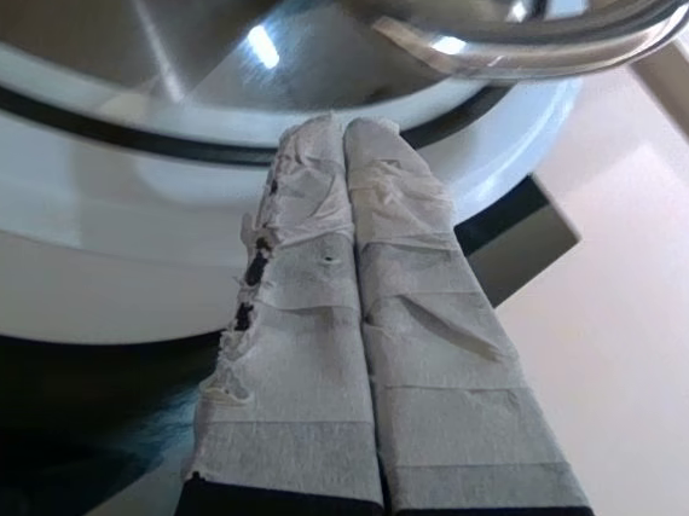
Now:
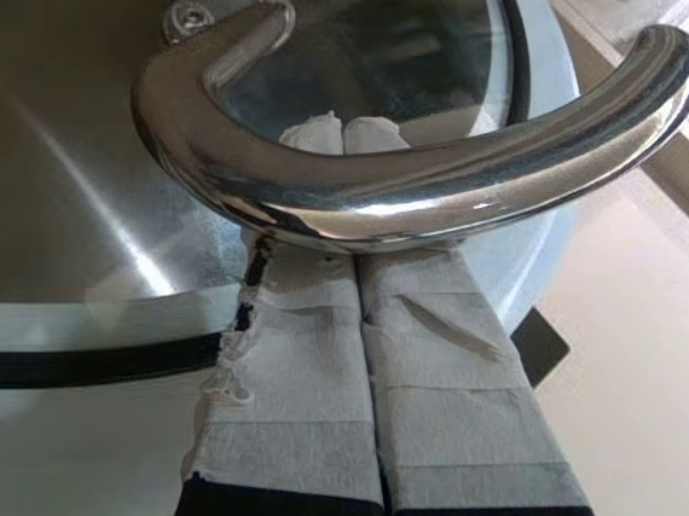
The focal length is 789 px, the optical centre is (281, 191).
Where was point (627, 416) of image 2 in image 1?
[622, 309]
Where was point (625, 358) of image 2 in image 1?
[623, 261]
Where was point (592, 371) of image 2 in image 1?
[594, 268]
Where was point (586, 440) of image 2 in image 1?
[584, 324]
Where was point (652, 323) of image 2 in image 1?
[649, 234]
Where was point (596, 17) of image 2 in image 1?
out of view
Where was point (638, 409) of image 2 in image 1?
[632, 304]
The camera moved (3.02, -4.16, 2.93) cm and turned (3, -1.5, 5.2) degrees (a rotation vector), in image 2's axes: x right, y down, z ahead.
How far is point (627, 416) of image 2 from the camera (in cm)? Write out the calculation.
Match in image 1: (622, 309)
Lens distortion: small
Corrected for the turn = (622, 309) rotated by (-3, 1.5, -5.2) degrees = (661, 320)
Parallax in y = 320 - 416 = -96 px
Pixels from centre = 320 - 191 = 129 px
Depth = (focal length * move down - pixels from centre * move ahead) / parallax = (789 * (-4.16) - 129 * 2.93) / (-96) = (-3282.24 - 377.97) / (-96) = -3660.21 / (-96) = 38.1 cm
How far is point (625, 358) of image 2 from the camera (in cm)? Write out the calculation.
Match in image 1: (623, 261)
Lens distortion: small
Corrected for the turn = (623, 261) rotated by (-3, 1.5, -5.2) degrees = (657, 271)
Parallax in y = 271 - 358 = -87 px
Pixels from centre = 271 - 191 = 80 px
Depth = (focal length * move down - pixels from centre * move ahead) / parallax = (789 * (-4.16) - 80 * 2.93) / (-87) = (-3282.24 - 234.4) / (-87) = -3516.64 / (-87) = 40.4 cm
